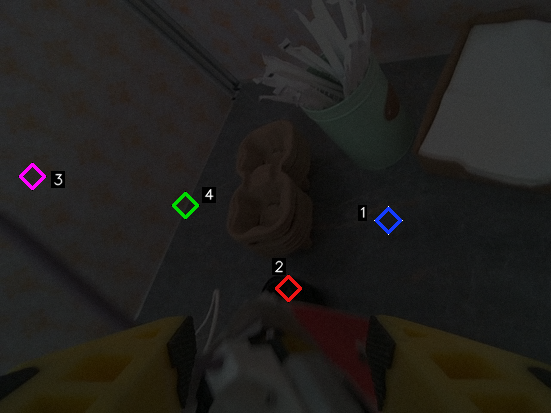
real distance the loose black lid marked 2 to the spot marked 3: 53.8 cm
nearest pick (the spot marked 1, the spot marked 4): The spot marked 1
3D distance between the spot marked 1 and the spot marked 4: 50.3 cm
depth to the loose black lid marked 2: 45.8 cm
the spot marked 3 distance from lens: 63.2 cm
